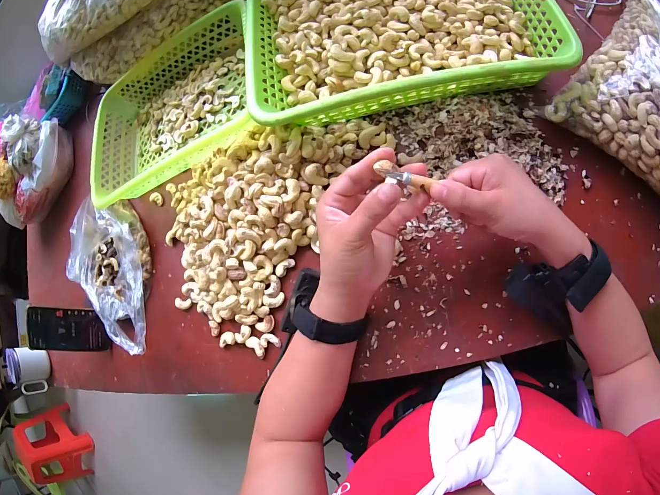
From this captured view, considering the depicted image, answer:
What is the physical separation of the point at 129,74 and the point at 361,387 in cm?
61.8

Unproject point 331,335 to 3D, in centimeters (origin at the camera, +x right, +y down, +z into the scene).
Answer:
(0.1, 7.6, 27.9)

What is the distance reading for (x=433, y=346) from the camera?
1.036ft

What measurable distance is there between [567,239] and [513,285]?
2.89 inches

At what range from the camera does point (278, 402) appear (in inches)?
11.71

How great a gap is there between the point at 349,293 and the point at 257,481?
19.2 centimetres

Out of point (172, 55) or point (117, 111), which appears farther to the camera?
point (117, 111)

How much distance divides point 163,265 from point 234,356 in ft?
0.580

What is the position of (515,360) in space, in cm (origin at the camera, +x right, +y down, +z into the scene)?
(22.8, 13.8, 34.3)

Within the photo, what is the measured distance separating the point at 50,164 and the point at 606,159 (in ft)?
3.075

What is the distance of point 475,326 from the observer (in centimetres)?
30.3

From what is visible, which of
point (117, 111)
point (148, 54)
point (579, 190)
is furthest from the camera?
point (117, 111)

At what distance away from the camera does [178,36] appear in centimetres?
39.9

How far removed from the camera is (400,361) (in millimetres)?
324

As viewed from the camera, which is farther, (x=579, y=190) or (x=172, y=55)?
(x=172, y=55)

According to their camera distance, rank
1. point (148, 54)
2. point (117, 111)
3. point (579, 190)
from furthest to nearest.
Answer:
1. point (117, 111)
2. point (148, 54)
3. point (579, 190)

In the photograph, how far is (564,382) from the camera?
0.326m

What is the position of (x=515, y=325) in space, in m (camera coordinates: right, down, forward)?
(0.188, 0.077, 0.289)

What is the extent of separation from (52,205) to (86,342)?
0.402 metres

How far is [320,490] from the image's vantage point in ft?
0.771

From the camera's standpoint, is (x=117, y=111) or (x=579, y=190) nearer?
(x=579, y=190)

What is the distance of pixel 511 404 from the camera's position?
0.201 m

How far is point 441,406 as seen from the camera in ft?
0.853
